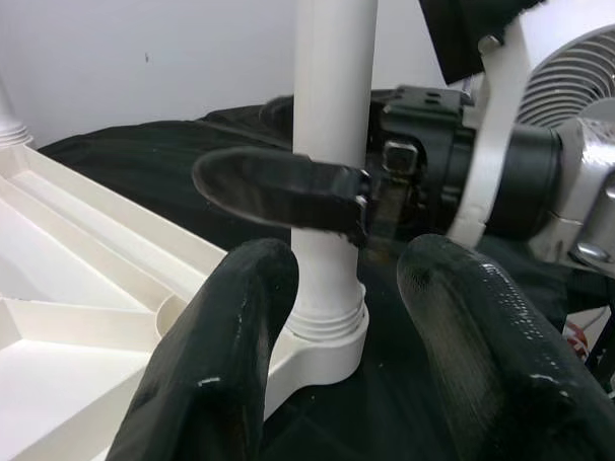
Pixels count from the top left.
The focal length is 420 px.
Input: checking depth order, pixel (591, 234) or the socket at (322, 337) nearer the camera? Reply in plain English.
Output: Pixel (591, 234) is closer to the camera.
Input: Who is nearer to the camera, pixel (72, 272) or pixel (475, 134)? Reply in plain English.
Output: Pixel (475, 134).
Input: Which has the larger depth value, pixel (295, 430) or pixel (485, 333)? Reply in plain English.
Output: The more distant is pixel (295, 430).
